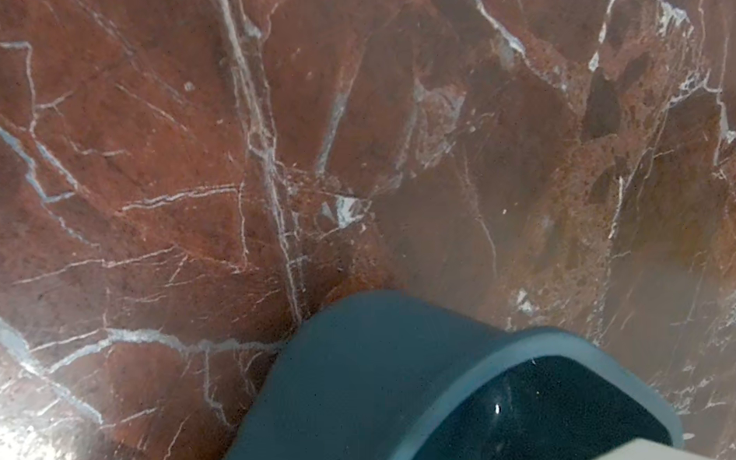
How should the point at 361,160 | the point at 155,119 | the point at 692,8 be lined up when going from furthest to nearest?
the point at 692,8 > the point at 361,160 > the point at 155,119

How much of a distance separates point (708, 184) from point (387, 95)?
22.4 centimetres

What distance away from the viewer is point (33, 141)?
10.8 centimetres

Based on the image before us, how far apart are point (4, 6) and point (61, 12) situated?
1.2cm

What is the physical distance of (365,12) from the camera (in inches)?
6.37

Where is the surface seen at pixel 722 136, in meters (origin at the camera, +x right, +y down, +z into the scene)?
(0.165, -0.040, 0.321)

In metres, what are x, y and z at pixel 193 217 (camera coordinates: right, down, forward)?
(-0.048, -0.004, 0.140)

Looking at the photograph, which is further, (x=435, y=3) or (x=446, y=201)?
(x=446, y=201)

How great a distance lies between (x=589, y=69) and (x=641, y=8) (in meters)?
0.03

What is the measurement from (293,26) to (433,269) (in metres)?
0.10

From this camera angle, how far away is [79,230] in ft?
0.39

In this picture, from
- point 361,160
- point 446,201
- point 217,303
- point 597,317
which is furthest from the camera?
point 597,317

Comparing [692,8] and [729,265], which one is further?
[729,265]

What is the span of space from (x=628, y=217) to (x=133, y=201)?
0.780 ft

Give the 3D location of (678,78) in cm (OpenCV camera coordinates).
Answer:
(12.6, -5.9, 27.9)

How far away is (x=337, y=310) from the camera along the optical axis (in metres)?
0.17

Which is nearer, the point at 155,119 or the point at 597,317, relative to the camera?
the point at 155,119

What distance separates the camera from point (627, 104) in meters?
0.26

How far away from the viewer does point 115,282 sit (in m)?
0.13

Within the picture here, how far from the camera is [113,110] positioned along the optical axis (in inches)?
4.69

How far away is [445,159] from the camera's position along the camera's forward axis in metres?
0.20

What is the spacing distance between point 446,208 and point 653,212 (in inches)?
5.58

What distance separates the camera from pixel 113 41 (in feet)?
0.38
